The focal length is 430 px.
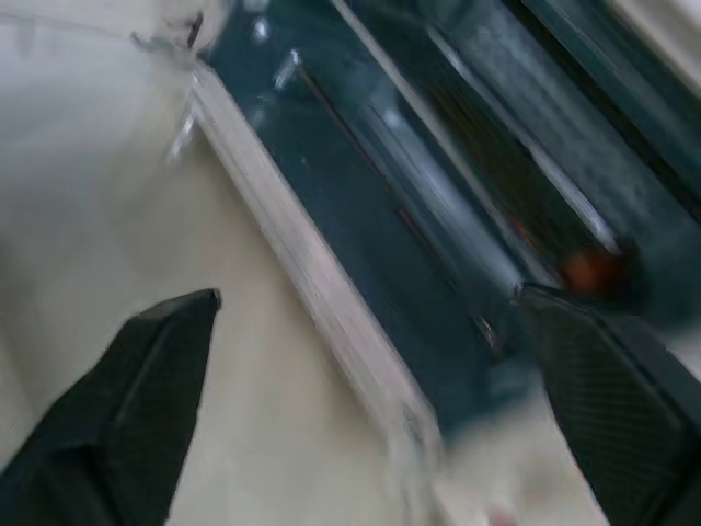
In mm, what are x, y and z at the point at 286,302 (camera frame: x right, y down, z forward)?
(-32, 23, 242)

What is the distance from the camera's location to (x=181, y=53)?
233mm

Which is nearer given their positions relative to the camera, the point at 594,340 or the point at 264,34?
the point at 594,340

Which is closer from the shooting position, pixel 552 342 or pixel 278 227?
pixel 552 342

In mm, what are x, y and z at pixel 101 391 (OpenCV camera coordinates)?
(-34, 18, 61)

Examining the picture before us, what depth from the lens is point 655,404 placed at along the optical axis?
6.0 centimetres

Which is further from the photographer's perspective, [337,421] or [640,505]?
[337,421]

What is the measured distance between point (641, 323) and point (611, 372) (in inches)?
0.42

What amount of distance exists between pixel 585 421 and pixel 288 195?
0.175 m

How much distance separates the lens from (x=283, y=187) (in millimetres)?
223

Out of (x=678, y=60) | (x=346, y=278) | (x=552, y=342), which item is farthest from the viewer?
(x=346, y=278)

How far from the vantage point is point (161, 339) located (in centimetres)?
7.1

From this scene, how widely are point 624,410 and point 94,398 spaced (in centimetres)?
7.8

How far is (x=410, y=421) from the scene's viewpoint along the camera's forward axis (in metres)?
0.203

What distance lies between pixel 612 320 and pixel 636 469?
0.023m

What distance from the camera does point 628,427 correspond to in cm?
6.5

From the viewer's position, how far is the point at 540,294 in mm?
93

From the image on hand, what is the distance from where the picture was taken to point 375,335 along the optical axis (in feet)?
0.685

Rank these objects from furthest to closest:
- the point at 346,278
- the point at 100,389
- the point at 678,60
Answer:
the point at 346,278, the point at 678,60, the point at 100,389

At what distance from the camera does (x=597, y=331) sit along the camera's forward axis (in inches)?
2.79

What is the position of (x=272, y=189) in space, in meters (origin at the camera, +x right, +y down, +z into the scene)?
(-0.037, -0.038, 0.224)

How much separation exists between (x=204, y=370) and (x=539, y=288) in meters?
0.075

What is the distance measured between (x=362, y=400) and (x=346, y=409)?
1.1 cm
